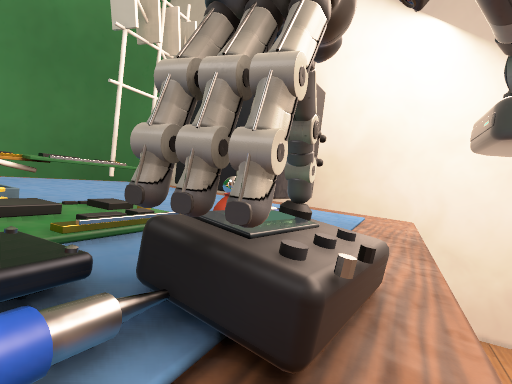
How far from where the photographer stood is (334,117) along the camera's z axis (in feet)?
7.417

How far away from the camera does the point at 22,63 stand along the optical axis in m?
1.866

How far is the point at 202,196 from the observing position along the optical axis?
0.146 m

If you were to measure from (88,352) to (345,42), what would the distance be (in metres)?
2.491

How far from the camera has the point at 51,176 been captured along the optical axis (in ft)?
6.919

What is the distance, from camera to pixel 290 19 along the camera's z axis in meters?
0.168

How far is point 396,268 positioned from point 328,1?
33.9cm

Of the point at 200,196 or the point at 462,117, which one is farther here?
the point at 462,117

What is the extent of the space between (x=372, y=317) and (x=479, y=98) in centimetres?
220.0

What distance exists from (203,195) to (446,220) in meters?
2.209

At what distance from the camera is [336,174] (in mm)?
2254

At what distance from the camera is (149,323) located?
175mm

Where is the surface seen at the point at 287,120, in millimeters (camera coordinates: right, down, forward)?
(15, -34, 145)

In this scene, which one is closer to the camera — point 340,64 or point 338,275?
point 338,275

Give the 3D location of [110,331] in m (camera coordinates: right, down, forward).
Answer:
(-0.066, 0.063, 0.140)

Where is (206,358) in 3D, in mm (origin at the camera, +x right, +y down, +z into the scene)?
(-26, 87, 162)

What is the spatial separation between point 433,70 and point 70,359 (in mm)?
2393

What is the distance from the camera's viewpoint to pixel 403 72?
6.799ft

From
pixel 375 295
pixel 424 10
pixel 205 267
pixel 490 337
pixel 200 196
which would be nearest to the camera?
pixel 200 196

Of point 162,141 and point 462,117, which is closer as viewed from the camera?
point 162,141

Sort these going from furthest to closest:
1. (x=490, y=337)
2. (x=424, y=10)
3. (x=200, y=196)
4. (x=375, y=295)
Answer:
1. (x=424, y=10)
2. (x=490, y=337)
3. (x=375, y=295)
4. (x=200, y=196)

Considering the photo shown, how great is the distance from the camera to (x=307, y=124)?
0.278 metres

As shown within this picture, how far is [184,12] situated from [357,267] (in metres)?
3.200
